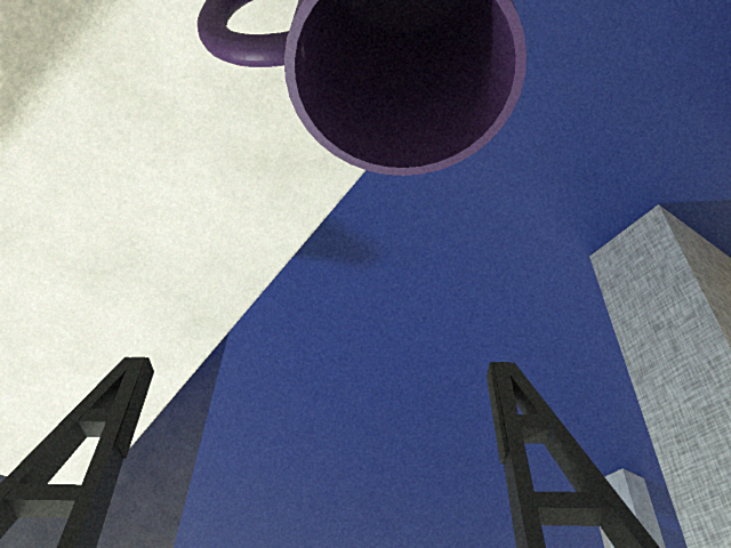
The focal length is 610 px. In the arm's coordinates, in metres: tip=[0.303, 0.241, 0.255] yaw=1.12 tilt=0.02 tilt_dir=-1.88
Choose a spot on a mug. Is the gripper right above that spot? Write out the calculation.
Mug: at (388, 74)
Where the gripper would land: (360, 1)
Error right in the picture ~ 0.013 m
Error up in the picture ~ -0.013 m
Picture right, in the arm's axes = (cos(yaw), sin(yaw)) = (cos(1.12), sin(1.12)) = (0.436, 0.900)
Picture up, in the arm's axes = (-sin(yaw), cos(yaw)) = (-0.900, 0.436)
Move = error right * picture right + error up * picture up = 0.013 * (0.436, 0.900) + (-0.013) * (-0.900, 0.436) = (0.017, 0.006) m
Target = tip + move = (0.303, 0.241) + (0.017, 0.006) = (0.320, 0.247) m
Length of the move = sqrt(0.017**2 + 0.006**2) = 0.018 m
Lined up (within 0.02 m)? 0.018 < 0.02, so yes
